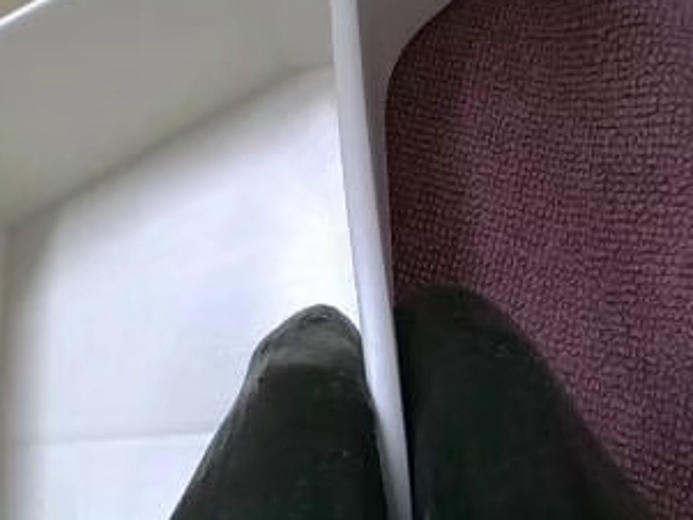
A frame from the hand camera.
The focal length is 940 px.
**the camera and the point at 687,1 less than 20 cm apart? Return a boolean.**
true

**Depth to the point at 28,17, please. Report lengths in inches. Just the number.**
4.4

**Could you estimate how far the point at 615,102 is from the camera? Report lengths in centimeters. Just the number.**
11.7

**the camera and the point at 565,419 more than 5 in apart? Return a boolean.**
false

